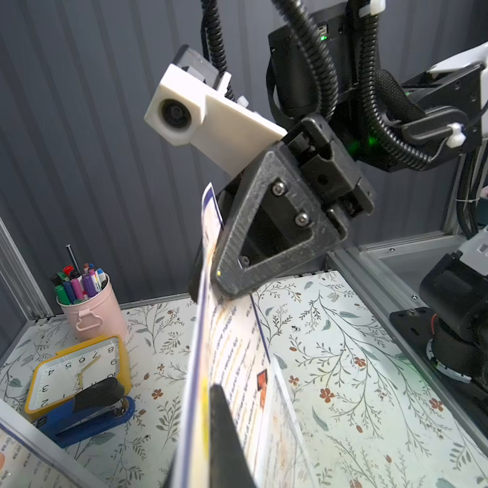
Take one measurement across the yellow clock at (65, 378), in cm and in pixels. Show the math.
True span ≈ 15.6 cm
Endpoints: (30, 388), (128, 361)
Span in pixels = √((128 - 30)² + (388 - 361)²) = 102 px
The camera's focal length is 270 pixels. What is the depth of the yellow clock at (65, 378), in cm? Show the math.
Distance from the camera = focal length × true span / span in pixels = 270 × 15.6 / 102 = 41.3 cm
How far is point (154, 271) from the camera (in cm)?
65.3
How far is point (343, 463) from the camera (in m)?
0.313
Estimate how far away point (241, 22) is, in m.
0.446
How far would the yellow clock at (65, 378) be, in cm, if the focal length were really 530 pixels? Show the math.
Distance from the camera = focal length × true span / span in pixels = 530 × 15.6 / 102 = 81.1 cm
